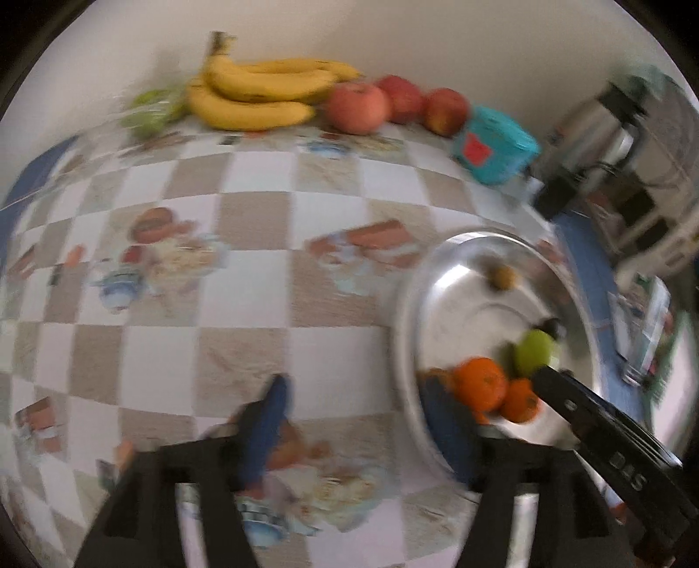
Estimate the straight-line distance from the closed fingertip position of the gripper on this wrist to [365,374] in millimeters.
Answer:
48

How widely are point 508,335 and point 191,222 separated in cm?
29.5

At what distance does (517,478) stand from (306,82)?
35.5cm

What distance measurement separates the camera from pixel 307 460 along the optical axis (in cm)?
14.7

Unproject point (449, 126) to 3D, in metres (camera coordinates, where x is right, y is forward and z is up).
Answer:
(0.135, 0.301, 0.257)

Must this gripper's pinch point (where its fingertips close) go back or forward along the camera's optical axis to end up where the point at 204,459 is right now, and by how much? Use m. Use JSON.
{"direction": "back", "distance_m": 0.070}

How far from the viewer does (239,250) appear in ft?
0.621

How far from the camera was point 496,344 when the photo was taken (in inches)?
8.18

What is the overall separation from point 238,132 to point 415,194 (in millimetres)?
215

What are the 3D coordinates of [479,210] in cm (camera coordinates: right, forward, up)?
(14.2, 26.8, 11.0)

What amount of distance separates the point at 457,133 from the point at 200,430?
0.456 m

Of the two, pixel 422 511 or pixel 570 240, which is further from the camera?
pixel 570 240

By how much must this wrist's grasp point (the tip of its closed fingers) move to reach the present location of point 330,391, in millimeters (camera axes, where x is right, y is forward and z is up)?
(-15, 37, -20)

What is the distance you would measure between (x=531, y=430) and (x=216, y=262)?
30.0cm

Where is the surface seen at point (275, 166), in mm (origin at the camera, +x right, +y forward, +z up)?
(-76, 226, 137)

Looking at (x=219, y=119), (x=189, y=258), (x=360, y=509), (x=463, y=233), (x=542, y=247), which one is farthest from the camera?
(x=542, y=247)

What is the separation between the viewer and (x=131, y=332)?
0.487 ft

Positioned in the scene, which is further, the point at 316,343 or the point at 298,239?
the point at 298,239

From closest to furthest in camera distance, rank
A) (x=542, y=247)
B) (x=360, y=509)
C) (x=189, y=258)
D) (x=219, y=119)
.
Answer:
(x=360, y=509) → (x=189, y=258) → (x=219, y=119) → (x=542, y=247)

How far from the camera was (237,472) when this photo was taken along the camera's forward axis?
0.060 meters

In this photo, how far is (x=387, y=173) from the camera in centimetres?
25.4

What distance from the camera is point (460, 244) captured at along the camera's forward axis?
0.201m

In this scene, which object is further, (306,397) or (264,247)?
(264,247)

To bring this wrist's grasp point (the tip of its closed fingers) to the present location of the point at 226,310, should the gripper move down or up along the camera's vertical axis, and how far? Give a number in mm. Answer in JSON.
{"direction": "up", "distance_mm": 33}

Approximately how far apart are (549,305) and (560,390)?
0.512 feet

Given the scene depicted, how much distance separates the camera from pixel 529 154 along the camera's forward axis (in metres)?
0.243

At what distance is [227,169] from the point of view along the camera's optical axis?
0.704ft
